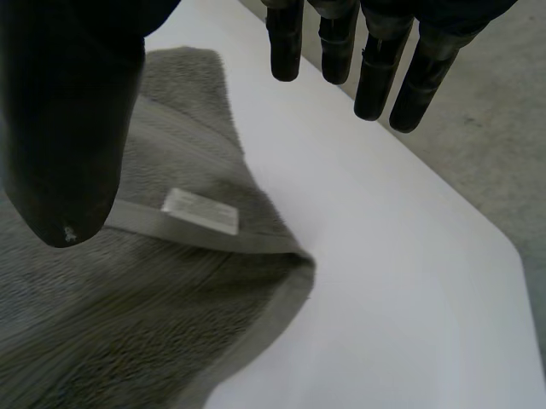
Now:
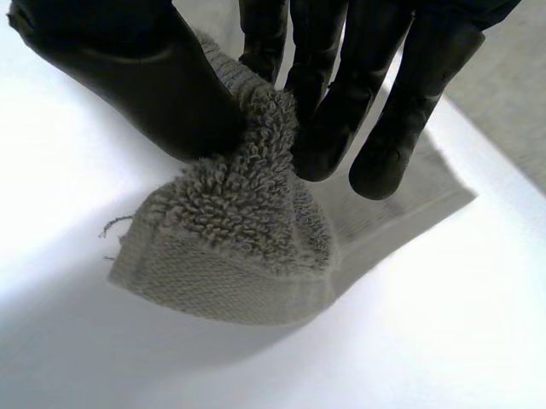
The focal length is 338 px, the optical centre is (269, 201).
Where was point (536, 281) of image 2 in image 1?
[433, 258]
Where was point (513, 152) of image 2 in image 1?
[417, 147]
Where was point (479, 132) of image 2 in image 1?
[388, 132]
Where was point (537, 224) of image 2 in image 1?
[437, 208]
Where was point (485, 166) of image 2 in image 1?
[393, 164]
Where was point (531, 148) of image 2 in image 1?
[430, 143]
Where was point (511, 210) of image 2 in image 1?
[415, 200]
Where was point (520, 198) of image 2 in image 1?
[424, 188]
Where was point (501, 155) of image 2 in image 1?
[408, 151]
